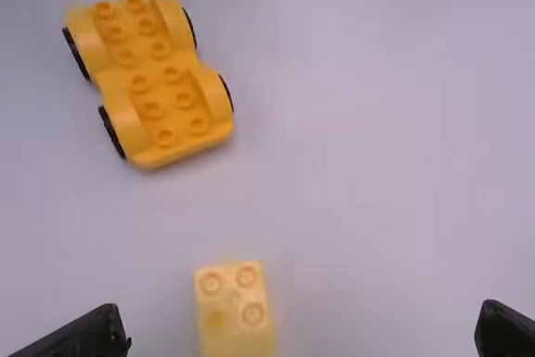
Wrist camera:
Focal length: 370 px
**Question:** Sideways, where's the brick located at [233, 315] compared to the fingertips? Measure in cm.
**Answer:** 2.9 centimeters to the left to line up with the brick located at [233, 315].

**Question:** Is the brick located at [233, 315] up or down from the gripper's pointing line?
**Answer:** In the tool frame, pointing straight at the brick located at [233, 315] requires the gripper to move down.

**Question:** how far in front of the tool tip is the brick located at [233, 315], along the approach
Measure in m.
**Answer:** Close to 0.046 meters.

